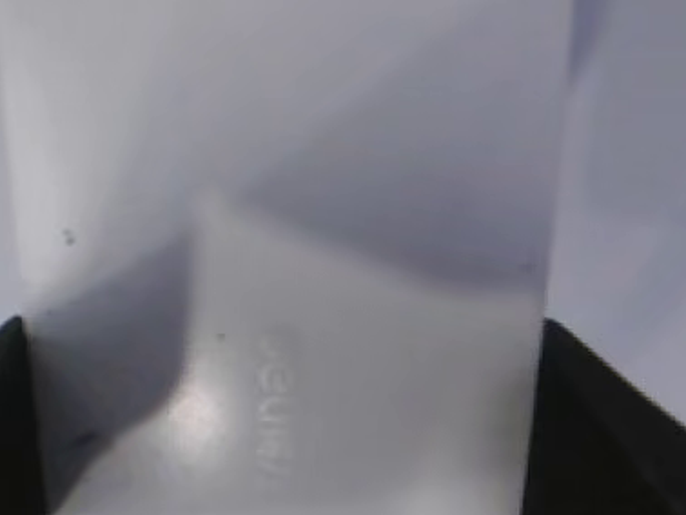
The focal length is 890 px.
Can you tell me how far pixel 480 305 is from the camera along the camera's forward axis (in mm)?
103

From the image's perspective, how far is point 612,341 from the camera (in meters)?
0.234

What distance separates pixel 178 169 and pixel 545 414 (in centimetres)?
4.9

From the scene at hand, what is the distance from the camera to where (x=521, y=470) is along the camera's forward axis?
0.367ft

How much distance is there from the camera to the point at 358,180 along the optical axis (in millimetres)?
96

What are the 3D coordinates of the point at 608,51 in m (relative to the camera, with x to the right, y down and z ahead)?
(0.060, -0.046, 0.202)

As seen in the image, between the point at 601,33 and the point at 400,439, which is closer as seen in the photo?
the point at 400,439

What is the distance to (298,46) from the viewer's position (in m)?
0.090

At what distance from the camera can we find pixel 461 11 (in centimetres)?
8.9

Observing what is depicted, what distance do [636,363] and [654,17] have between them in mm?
89

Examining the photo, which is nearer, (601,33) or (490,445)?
(490,445)

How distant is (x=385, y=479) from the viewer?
11.2 centimetres

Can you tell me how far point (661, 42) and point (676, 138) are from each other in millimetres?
23

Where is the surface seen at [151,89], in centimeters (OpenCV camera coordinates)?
(-2.0, -1.8, 9.1)

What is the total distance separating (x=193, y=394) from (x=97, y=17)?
4.5 cm

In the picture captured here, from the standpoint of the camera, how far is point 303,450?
0.110m

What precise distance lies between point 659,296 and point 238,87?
165mm

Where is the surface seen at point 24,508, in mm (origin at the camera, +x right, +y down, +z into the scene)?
(-36, 29, 103)

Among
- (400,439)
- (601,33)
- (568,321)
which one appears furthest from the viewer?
(568,321)

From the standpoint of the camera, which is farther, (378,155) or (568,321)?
(568,321)

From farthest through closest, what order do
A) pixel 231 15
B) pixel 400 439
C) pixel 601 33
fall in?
pixel 601 33
pixel 400 439
pixel 231 15

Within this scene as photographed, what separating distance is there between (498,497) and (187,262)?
1.92 inches

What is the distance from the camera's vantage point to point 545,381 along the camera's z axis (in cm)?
10.3
